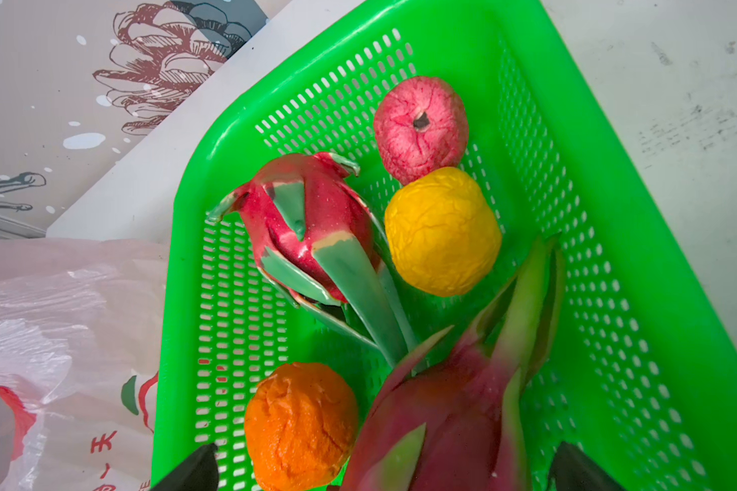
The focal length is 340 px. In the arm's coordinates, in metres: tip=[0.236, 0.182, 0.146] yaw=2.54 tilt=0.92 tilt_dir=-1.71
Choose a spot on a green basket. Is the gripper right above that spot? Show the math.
Green basket: at (645, 391)
Going straight down, the gripper lands at: (448, 440)
Error right in the image ≈ 0.070 m
Error up in the image ≈ 0.016 m
Image right, in the arm's axes = (cos(yaw), sin(yaw)) = (cos(2.54), sin(2.54)) = (-0.824, 0.566)
Image up, in the arm's axes = (-sin(yaw), cos(yaw)) = (-0.566, -0.824)
Move = error right × image right + error up × image up = 0.070 × (-0.824, 0.566) + 0.016 × (-0.566, -0.824) = (-0.067, 0.026) m
Goal = tip + move = (0.236, 0.182) + (-0.067, 0.026) = (0.169, 0.208) m
Distance to move = √((-0.067)² + 0.026²) = 0.072 m
Lined up (within 0.02 m)? 0.072 ≥ 0.02, so no
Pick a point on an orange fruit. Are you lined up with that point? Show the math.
Orange fruit: at (303, 408)
Going straight down, the gripper lands at: (448, 440)
Error right in the image ≈ -0.091 m
Error up in the image ≈ 0.010 m
Image right, in the arm's axes = (cos(yaw), sin(yaw)) = (cos(2.54), sin(2.54)) = (-0.824, 0.566)
Image up, in the arm's axes = (-sin(yaw), cos(yaw)) = (-0.566, -0.824)
Move = error right × image right + error up × image up = -0.091 × (-0.824, 0.566) + 0.010 × (-0.566, -0.824) = (0.069, -0.060) m
Goal = tip + move = (0.236, 0.182) + (0.069, -0.060) = (0.305, 0.122) m
Distance to move = √(0.069² + (-0.060)²) = 0.091 m
Lined up (within 0.02 m)? 0.091 ≥ 0.02, so no
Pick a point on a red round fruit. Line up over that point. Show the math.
Red round fruit: at (420, 114)
Going straight down, the gripper lands at: (448, 440)
Error right in the image ≈ -0.014 m
Error up in the image ≈ 0.172 m
Image right, in the arm's axes = (cos(yaw), sin(yaw)) = (cos(2.54), sin(2.54)) = (-0.824, 0.566)
Image up, in the arm's axes = (-sin(yaw), cos(yaw)) = (-0.566, -0.824)
Move = error right × image right + error up × image up = -0.014 × (-0.824, 0.566) + 0.172 × (-0.566, -0.824) = (-0.086, -0.150) m
Goal = tip + move = (0.236, 0.182) + (-0.086, -0.150) = (0.150, 0.032) m
Distance to move = √((-0.086)² + (-0.150)²) = 0.173 m
Lined up to begin with (within 0.02 m)? 0.173 ≥ 0.02, so no
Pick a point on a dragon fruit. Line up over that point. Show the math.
Dragon fruit: at (309, 221)
Going straight down, the gripper lands at: (448, 440)
Error right in the image ≈ -0.085 m
Error up in the image ≈ 0.113 m
Image right, in the arm's axes = (cos(yaw), sin(yaw)) = (cos(2.54), sin(2.54)) = (-0.824, 0.566)
Image up, in the arm's axes = (-sin(yaw), cos(yaw)) = (-0.566, -0.824)
Move = error right × image right + error up × image up = -0.085 × (-0.824, 0.566) + 0.113 × (-0.566, -0.824) = (0.006, -0.141) m
Goal = tip + move = (0.236, 0.182) + (0.006, -0.141) = (0.242, 0.041) m
Distance to move = √(0.006² + (-0.141)²) = 0.141 m
Lined up to begin with (within 0.02 m)? 0.141 ≥ 0.02, so no
